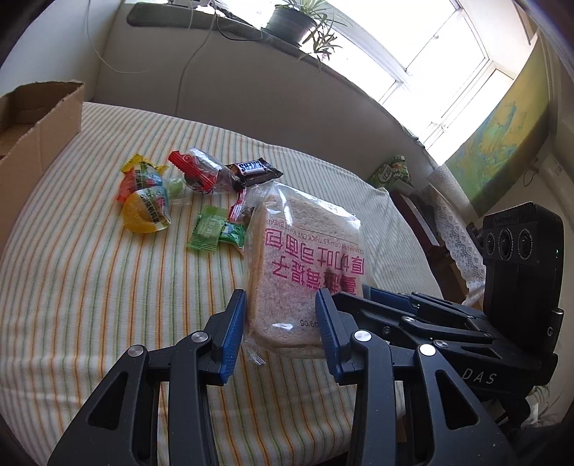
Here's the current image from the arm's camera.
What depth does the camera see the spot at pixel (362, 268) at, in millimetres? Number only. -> 145
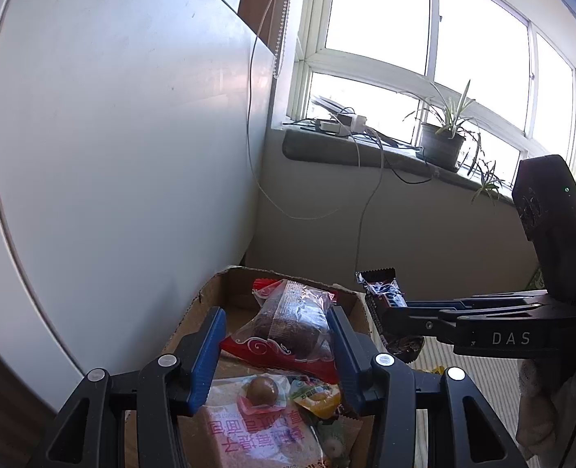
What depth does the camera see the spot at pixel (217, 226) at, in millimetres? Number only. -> 398
